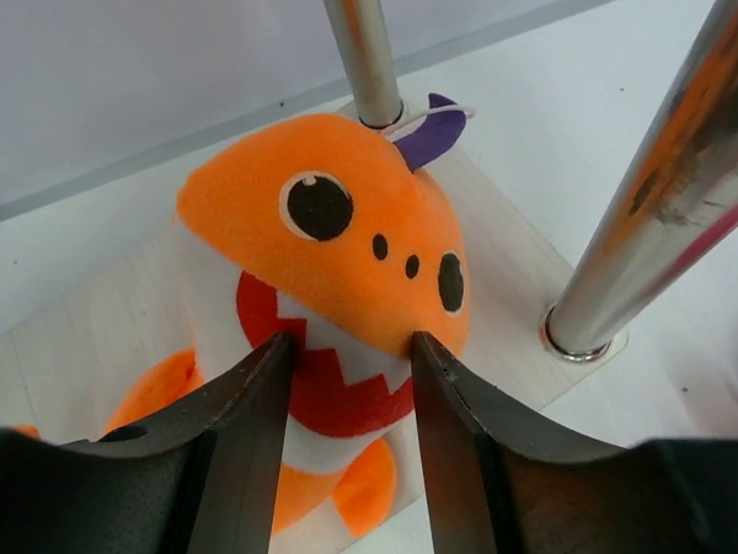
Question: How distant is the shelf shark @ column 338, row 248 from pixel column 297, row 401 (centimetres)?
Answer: 4.7 centimetres

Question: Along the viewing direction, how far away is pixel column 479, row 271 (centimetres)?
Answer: 23.5 centimetres

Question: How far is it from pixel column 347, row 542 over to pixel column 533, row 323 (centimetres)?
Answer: 12.5 centimetres

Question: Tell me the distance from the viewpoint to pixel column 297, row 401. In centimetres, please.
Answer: 14.1 centimetres

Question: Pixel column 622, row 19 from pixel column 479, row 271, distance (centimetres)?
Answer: 26.5 centimetres

